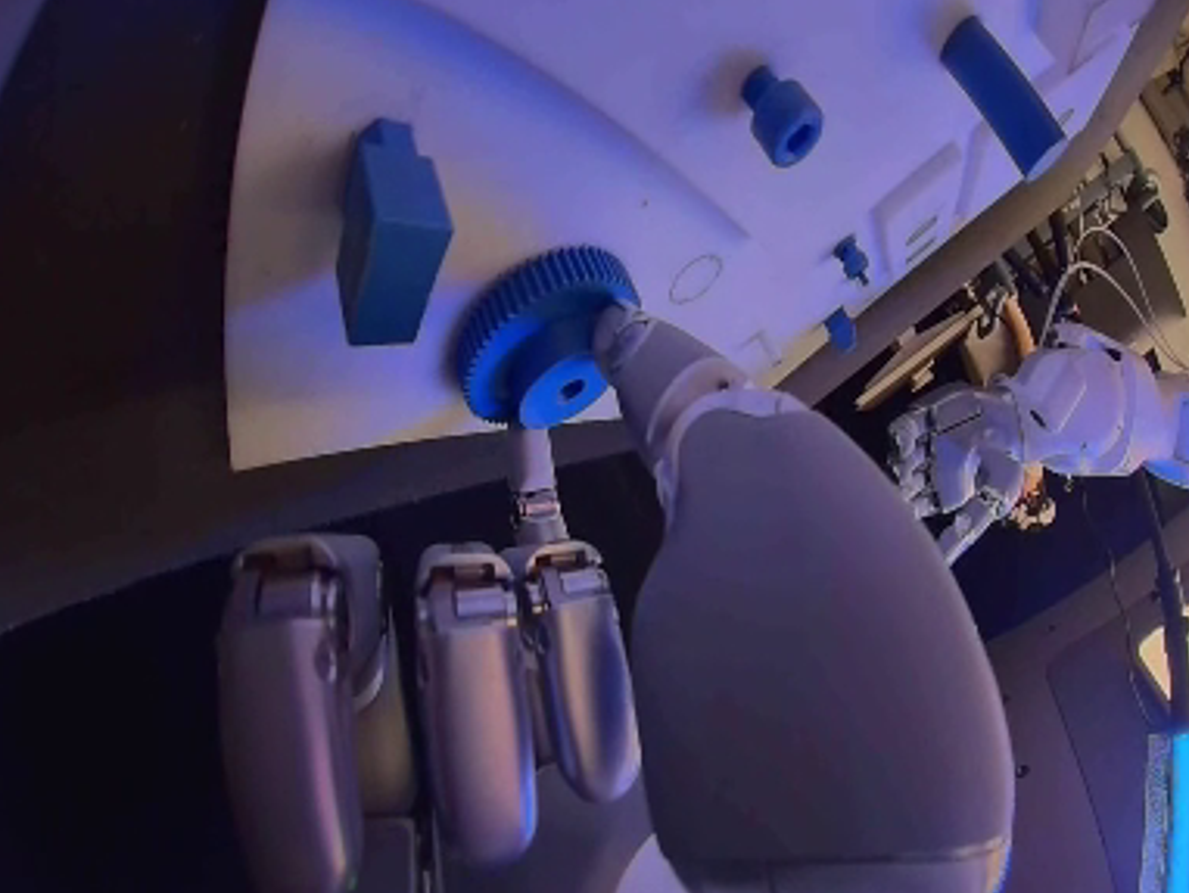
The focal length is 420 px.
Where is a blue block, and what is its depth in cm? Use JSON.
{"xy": [390, 231], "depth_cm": 4.6}
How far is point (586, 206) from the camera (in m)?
0.094
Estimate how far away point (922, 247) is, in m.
0.229
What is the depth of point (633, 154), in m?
0.086
